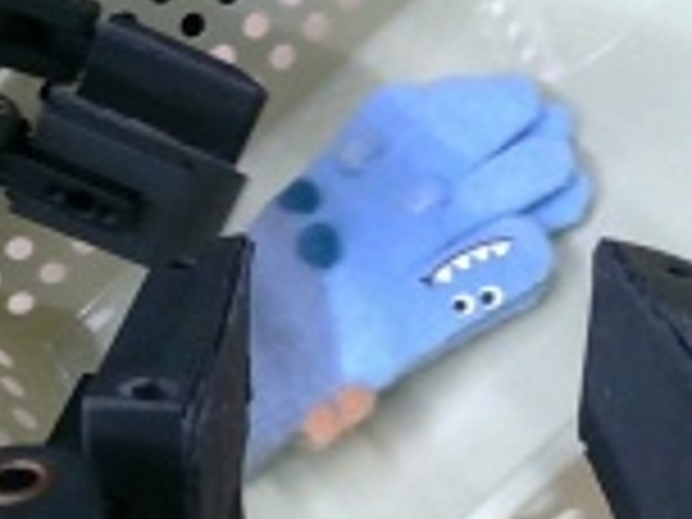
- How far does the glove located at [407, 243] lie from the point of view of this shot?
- around 10.2 inches
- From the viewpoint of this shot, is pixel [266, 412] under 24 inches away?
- yes
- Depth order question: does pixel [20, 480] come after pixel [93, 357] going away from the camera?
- no
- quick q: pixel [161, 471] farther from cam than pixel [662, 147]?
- no
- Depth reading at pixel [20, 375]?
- around 12.5 inches
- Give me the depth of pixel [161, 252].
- around 7.5 inches
